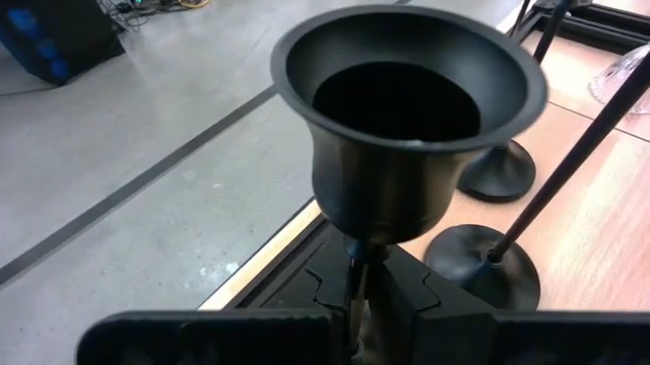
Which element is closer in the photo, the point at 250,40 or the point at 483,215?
the point at 483,215

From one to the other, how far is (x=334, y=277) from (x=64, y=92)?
236.9 centimetres

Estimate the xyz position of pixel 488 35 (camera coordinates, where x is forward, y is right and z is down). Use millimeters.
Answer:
(70, 35, -33)

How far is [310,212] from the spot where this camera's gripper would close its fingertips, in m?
0.162

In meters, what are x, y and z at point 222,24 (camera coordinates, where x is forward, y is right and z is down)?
(2.204, -0.708, -1.091)

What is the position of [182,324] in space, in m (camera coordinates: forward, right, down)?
(0.035, -0.015, 0.015)

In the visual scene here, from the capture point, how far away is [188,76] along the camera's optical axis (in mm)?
1865

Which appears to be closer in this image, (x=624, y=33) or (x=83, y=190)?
(x=624, y=33)

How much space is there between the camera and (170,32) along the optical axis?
2.185m

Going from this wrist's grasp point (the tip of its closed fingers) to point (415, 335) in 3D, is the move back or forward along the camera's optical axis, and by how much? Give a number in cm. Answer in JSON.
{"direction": "back", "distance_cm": 5.1}

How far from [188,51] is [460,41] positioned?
2.300 metres

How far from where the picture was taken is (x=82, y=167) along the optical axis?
1485 millimetres

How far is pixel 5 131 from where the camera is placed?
5.458ft

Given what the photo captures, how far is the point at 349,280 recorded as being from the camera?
71 mm

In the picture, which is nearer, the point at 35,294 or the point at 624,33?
the point at 624,33

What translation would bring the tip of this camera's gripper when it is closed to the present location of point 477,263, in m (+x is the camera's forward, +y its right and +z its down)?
(0.081, 0.077, 0.026)

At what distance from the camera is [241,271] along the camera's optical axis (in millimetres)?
246

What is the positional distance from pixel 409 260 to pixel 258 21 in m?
2.456

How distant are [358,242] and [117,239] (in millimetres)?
1434

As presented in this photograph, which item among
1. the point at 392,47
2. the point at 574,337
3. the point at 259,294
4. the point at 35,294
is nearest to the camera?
the point at 574,337

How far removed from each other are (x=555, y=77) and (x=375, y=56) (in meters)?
0.418

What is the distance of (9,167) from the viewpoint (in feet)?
4.951

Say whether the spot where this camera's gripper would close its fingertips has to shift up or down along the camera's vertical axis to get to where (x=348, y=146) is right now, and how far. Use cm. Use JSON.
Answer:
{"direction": "up", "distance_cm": 2.6}

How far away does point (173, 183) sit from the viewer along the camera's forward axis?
139.7 cm

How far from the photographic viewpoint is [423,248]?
0.210 m

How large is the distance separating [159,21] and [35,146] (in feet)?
4.005

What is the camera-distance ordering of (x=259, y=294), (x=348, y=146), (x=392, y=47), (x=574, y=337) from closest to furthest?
1. (x=574, y=337)
2. (x=348, y=146)
3. (x=392, y=47)
4. (x=259, y=294)
